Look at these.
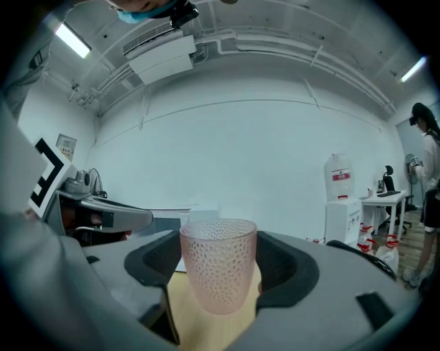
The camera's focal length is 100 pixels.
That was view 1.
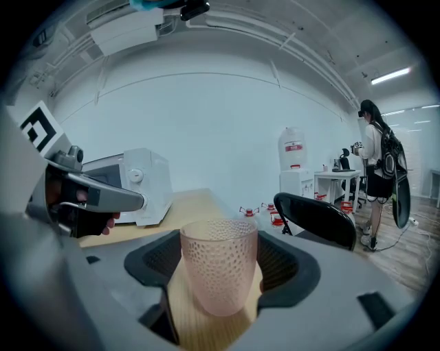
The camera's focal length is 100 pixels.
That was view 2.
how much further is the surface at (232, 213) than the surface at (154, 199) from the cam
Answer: 30.3 inches
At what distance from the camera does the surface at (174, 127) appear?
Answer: 35.0 inches
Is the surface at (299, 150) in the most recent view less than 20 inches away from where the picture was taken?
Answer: No
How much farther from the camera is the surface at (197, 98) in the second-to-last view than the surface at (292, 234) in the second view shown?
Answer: 21.0 inches
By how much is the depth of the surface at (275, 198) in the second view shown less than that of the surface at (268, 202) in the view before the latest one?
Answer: 15.6 inches
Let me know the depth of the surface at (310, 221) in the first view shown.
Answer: 31.8 inches
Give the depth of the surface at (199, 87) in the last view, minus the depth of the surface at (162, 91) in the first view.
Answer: -13.4 inches
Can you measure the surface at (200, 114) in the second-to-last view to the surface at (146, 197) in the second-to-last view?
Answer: 45.3 inches
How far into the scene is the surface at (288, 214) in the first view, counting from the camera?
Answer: 33.6 inches
